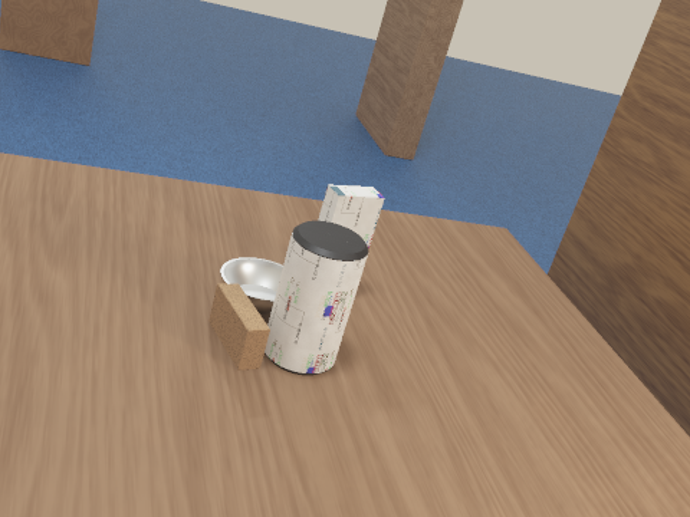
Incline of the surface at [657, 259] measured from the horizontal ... 90 degrees
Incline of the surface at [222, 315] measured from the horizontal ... 90 degrees
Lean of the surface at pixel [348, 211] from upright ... 0 degrees
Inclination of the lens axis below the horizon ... 25 degrees
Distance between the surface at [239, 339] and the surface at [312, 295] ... 0.075 meters
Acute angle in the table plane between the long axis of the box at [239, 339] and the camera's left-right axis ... 62 degrees
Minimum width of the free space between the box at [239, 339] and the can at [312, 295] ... 0.010 meters
